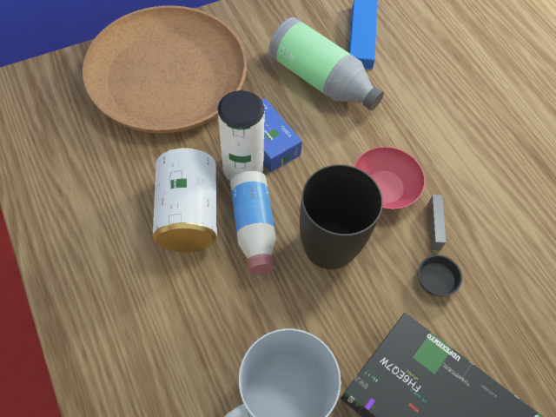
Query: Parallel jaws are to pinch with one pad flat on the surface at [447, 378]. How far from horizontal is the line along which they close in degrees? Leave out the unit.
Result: 90
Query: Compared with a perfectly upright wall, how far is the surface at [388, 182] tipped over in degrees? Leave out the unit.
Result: 90
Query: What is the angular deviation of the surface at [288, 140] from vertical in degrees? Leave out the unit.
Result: 90
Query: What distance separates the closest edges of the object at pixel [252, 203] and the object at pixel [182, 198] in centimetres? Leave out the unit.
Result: 1.9
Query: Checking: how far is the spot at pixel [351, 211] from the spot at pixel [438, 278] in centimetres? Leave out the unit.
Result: 13.3
